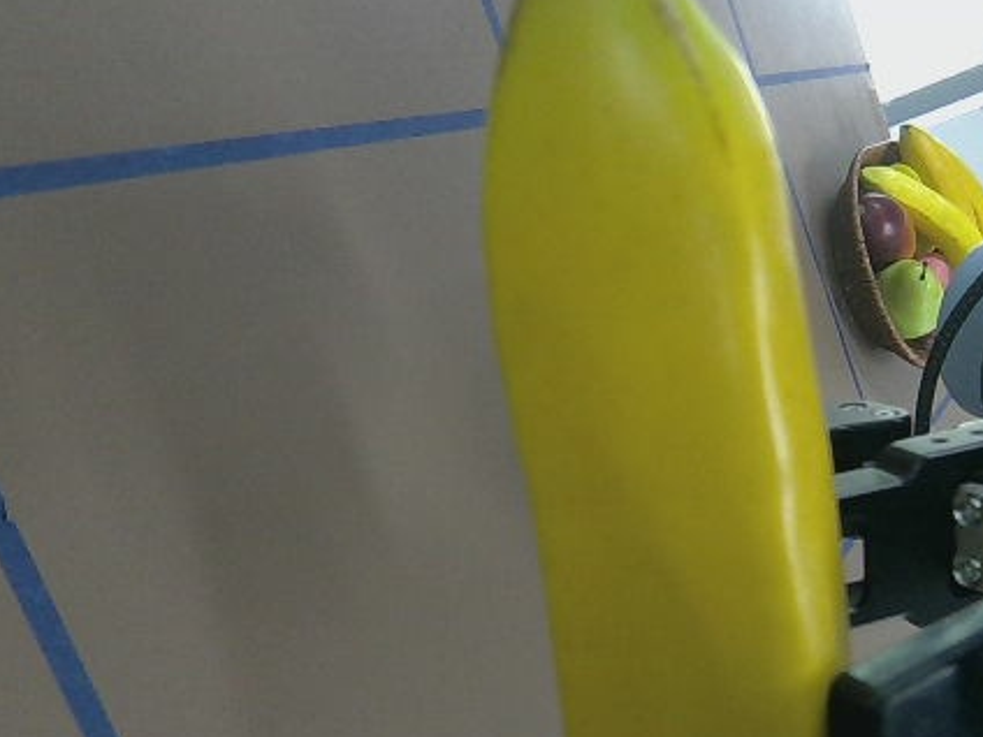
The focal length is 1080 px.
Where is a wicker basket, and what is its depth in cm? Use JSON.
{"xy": [852, 267], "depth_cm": 102.5}
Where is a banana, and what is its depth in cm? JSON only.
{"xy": [645, 290], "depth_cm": 11.9}
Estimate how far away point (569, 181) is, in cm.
11.8
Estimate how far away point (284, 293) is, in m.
0.456
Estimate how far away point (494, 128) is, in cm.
12.5
